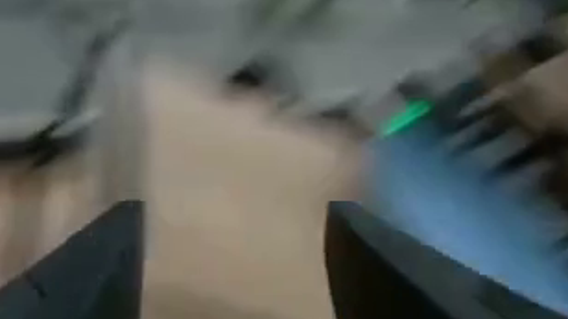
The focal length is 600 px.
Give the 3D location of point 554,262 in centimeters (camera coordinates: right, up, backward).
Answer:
(22.3, -8.5, -54.8)

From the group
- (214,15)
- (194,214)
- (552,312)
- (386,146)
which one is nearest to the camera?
(552,312)

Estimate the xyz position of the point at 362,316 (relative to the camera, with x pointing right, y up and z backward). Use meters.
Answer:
(0.011, -0.023, -0.091)

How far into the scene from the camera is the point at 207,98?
0.42m

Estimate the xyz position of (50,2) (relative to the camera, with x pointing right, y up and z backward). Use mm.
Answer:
(-794, 535, -1916)

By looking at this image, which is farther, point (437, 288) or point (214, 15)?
point (214, 15)

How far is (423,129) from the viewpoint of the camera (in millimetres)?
569

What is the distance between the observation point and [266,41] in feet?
8.78

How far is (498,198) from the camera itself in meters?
0.56

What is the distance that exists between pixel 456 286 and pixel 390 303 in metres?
0.01

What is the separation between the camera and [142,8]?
7.347 ft

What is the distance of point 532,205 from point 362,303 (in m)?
0.55

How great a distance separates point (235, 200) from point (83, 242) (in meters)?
0.33

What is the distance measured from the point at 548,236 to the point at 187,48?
1845 millimetres

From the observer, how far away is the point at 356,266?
9.3 centimetres

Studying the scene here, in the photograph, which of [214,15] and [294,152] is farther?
[214,15]

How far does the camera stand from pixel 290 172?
1.440 feet

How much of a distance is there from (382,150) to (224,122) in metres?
0.15

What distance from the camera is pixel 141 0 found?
89.43 inches

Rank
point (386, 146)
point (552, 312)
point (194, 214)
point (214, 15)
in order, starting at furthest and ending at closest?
point (214, 15) > point (386, 146) > point (194, 214) > point (552, 312)

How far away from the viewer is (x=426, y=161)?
524 mm

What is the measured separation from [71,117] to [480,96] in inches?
60.48
